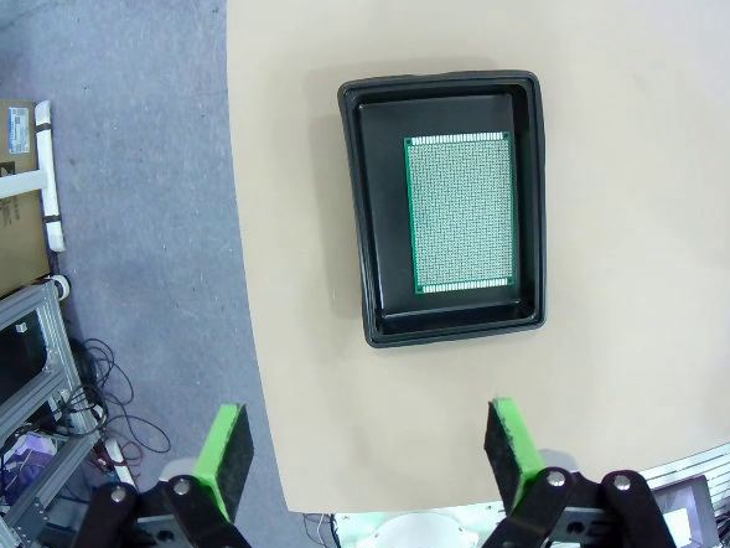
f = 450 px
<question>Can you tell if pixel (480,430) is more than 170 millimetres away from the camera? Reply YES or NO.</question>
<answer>YES.</answer>
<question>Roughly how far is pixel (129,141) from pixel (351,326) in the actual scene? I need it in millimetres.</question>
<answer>Approximately 1114 millimetres.</answer>
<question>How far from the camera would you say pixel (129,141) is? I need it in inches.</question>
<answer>Approximately 44.7 inches.</answer>
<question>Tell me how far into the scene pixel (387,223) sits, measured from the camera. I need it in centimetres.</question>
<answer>Approximately 33.1 centimetres.</answer>
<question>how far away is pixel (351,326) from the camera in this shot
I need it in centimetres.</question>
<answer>Approximately 35.8 centimetres.</answer>
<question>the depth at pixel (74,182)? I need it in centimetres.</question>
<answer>Approximately 117.0 centimetres.</answer>
